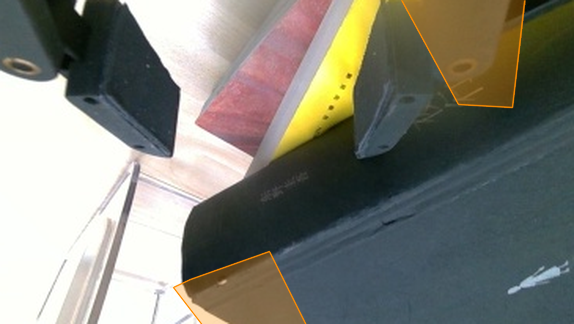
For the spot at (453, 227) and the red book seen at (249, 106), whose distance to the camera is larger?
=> the red book seen at (249, 106)
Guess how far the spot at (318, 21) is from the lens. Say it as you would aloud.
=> eleven centimetres
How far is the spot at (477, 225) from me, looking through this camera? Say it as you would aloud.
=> ten centimetres
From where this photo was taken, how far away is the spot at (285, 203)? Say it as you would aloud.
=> twelve centimetres
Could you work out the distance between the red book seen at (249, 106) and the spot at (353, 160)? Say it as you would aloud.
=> five centimetres
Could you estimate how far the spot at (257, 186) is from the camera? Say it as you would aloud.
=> twelve centimetres
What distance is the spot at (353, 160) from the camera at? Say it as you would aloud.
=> ten centimetres
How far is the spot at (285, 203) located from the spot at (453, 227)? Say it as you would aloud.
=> five centimetres
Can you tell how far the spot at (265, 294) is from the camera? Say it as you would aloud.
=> twelve centimetres
